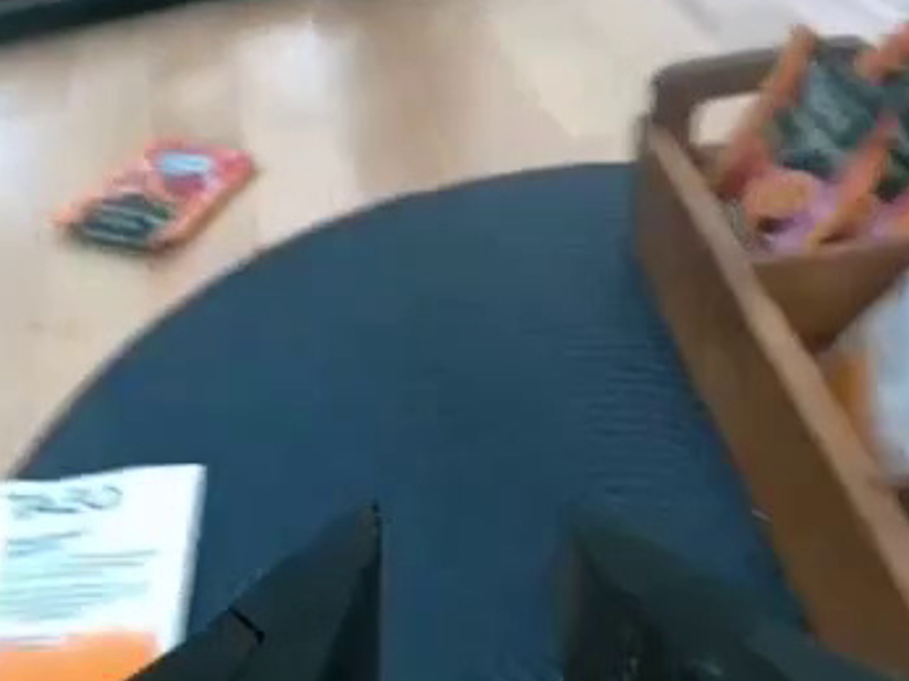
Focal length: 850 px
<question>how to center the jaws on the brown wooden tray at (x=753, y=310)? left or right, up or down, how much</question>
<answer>8.2 cm right / 0.2 cm up</answer>
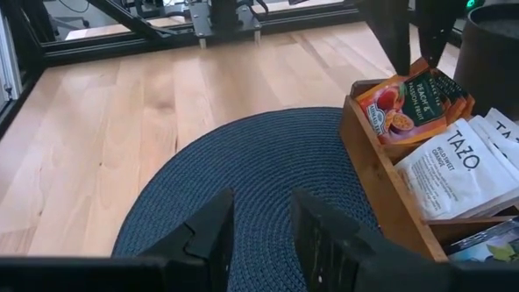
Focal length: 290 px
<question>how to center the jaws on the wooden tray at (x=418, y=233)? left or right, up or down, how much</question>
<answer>10.7 cm right / 5.6 cm down</answer>
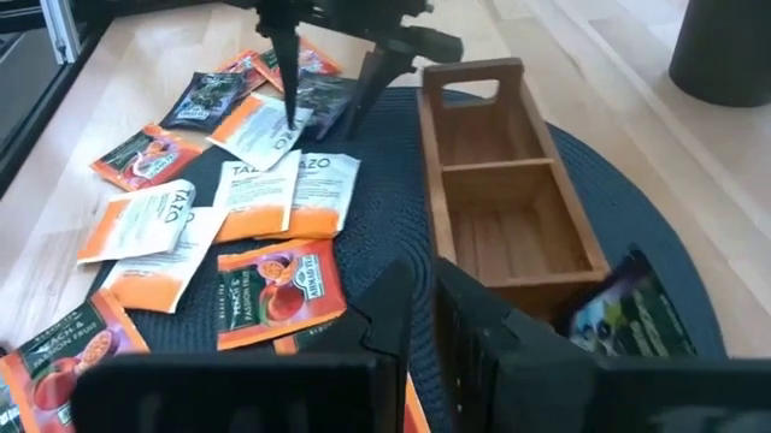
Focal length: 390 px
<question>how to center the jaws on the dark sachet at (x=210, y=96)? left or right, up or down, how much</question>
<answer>18.5 cm left / 3.1 cm up</answer>
